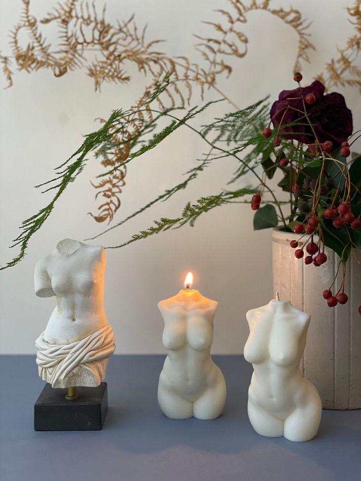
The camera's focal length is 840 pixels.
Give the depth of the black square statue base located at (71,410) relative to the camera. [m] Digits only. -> 0.631
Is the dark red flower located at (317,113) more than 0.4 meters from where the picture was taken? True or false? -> true
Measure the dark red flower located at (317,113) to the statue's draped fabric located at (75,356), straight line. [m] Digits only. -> 0.256
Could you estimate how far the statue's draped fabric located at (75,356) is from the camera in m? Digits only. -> 0.622
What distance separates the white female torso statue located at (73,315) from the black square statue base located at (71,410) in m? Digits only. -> 0.070
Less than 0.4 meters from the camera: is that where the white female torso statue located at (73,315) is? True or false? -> false
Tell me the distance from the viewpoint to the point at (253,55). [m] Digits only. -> 0.776
